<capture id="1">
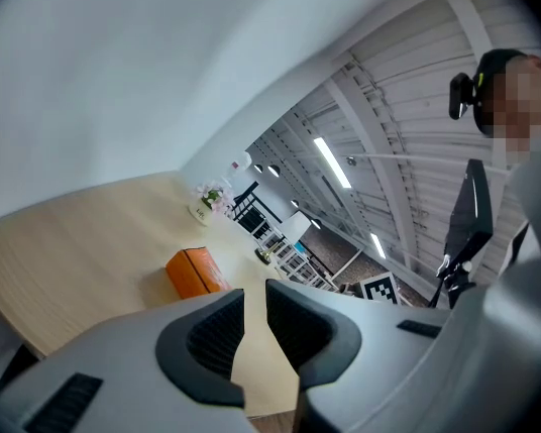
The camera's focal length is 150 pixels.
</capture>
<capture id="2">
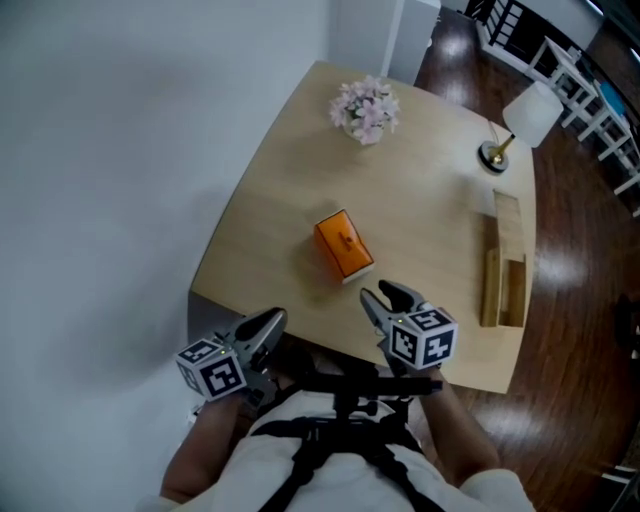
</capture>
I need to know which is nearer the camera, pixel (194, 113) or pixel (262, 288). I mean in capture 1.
Pixel (194, 113)

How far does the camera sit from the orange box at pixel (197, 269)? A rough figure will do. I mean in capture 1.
11 inches

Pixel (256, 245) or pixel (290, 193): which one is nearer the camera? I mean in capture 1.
Pixel (256, 245)

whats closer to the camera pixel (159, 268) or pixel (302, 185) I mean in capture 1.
Pixel (159, 268)

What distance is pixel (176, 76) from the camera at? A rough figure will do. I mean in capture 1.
8 inches

